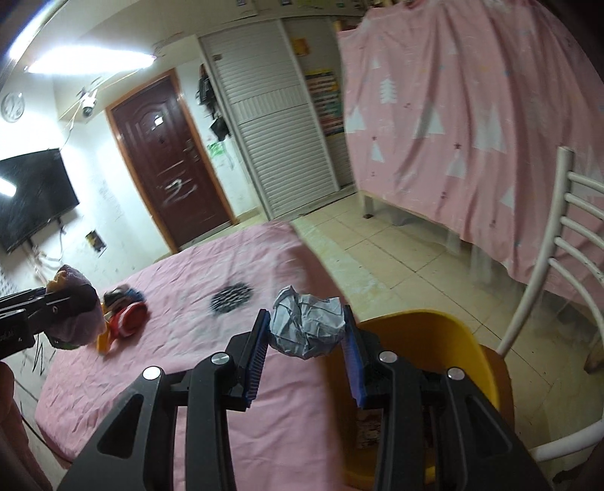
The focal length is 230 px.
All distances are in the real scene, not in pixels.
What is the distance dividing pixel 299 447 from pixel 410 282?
3.961ft

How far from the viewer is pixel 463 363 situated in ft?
0.763

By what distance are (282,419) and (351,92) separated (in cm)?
172.3

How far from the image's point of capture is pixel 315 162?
2.064 meters

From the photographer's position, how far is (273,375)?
15.5cm

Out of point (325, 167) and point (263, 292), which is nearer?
point (263, 292)

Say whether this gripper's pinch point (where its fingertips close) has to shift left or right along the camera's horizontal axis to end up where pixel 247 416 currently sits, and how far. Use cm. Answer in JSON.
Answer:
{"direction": "left", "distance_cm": 4.0}

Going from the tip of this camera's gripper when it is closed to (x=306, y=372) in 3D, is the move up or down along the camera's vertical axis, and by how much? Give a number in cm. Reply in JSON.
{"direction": "down", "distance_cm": 4.7}

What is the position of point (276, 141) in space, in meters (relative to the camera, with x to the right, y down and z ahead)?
(-0.237, -1.017, 1.846)

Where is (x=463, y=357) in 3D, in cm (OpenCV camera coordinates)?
(21.3, 13.2, 23.3)

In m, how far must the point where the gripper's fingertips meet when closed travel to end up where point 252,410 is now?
0.080

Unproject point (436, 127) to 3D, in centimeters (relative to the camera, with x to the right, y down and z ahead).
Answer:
(66.1, -64.7, 87.8)

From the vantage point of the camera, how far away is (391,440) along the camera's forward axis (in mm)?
43

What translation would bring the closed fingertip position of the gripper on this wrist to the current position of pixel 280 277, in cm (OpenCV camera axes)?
(-2.6, -1.5, 12.0)

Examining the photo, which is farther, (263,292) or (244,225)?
(244,225)

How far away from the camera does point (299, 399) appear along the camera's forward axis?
0.137 meters

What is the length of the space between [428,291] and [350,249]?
25.42 inches

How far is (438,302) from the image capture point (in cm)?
99.0

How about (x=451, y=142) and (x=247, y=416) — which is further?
(x=451, y=142)

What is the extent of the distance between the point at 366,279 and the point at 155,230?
236.9 centimetres

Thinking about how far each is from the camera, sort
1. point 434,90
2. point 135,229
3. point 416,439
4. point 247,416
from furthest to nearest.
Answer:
1. point 135,229
2. point 434,90
3. point 247,416
4. point 416,439

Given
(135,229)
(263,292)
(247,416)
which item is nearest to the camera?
(247,416)

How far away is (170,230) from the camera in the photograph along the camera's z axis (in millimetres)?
2400

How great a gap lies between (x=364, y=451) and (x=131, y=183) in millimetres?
2858

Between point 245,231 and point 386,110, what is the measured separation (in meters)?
1.250

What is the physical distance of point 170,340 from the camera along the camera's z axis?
8.56 inches

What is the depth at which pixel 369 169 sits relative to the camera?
1478 millimetres
